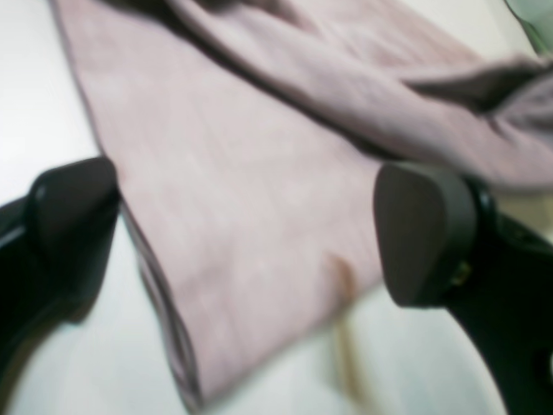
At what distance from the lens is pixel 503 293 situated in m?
0.07

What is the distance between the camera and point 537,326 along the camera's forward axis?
6.0cm

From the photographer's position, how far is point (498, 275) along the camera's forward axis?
0.07m

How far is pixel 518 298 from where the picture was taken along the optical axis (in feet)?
0.20

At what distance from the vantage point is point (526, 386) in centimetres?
6.2

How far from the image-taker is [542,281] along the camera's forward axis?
2.31 inches
